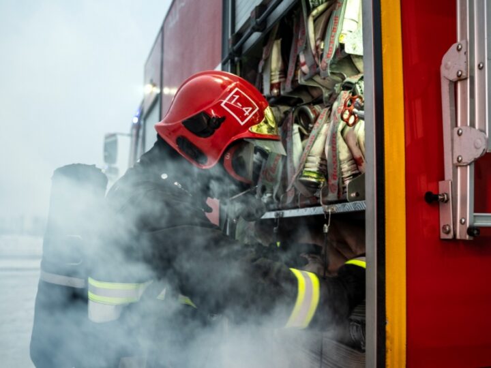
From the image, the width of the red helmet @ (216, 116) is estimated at 0.25 meters.
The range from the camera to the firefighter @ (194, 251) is 1.53 meters.
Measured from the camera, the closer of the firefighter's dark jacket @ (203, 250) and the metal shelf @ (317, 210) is the firefighter's dark jacket.
